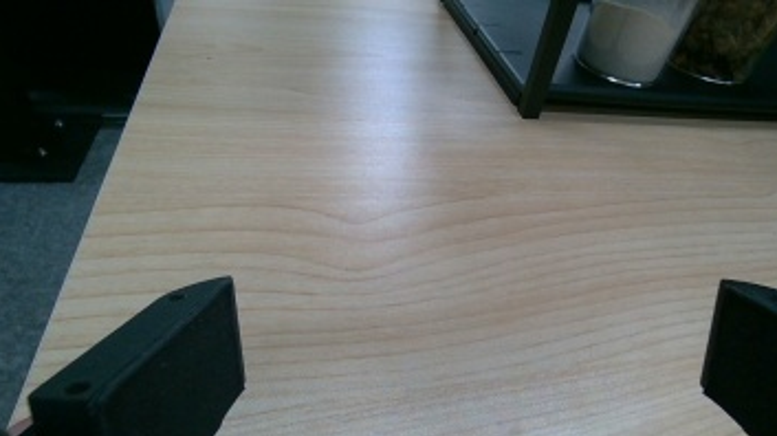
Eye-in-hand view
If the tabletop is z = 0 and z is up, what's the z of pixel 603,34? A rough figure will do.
Its height is 33 millimeters.
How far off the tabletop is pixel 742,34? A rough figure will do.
Its height is 40 millimeters.
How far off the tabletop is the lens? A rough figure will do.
It's 122 millimeters up.
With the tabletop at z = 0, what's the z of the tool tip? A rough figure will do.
The tips are 38 millimeters up.
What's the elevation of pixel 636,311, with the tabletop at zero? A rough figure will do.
It's 0 millimeters up.
